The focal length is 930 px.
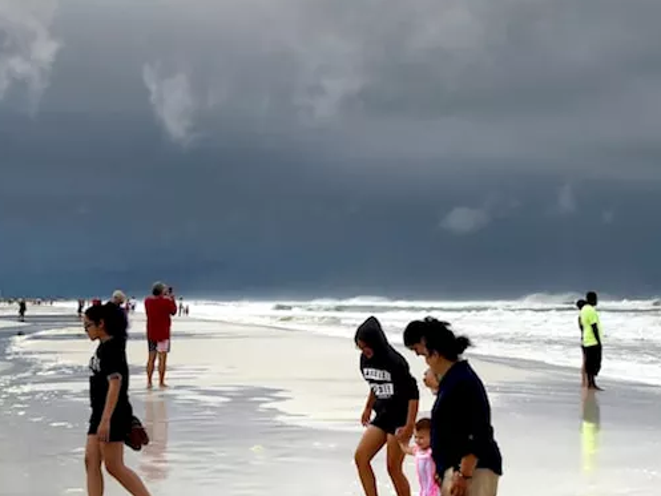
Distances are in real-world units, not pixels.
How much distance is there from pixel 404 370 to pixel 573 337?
3942 centimetres

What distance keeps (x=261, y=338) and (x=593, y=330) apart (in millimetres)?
24830

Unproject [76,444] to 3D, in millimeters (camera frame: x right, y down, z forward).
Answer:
(-3046, 2386, 11686)

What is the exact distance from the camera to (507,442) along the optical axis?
471 inches

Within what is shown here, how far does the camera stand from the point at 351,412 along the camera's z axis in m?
15.0

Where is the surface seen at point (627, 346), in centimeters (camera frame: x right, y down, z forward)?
(1181, 394, 3635)

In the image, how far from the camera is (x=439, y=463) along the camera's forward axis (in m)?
5.57

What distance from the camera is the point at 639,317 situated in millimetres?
59965

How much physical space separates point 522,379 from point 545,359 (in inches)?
319

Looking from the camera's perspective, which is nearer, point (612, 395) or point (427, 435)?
point (427, 435)

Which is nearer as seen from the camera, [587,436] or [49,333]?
[587,436]

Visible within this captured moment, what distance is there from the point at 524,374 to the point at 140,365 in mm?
10263

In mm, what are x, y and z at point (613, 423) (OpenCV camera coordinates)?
(4312, 2676, 13939)

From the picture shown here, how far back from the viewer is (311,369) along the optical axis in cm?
2407

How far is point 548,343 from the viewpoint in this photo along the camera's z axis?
1526 inches

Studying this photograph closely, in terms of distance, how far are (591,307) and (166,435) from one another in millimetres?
9653

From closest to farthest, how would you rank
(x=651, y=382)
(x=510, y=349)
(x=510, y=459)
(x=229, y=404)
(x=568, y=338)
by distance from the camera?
(x=510, y=459) → (x=229, y=404) → (x=651, y=382) → (x=510, y=349) → (x=568, y=338)

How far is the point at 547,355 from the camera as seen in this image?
3122 cm

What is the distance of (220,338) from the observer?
41.9 metres

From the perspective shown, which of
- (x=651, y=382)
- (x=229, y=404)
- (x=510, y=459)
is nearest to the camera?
(x=510, y=459)

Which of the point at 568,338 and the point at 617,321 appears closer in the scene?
the point at 568,338

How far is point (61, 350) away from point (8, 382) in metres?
11.7

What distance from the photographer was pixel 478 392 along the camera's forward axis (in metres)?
5.50
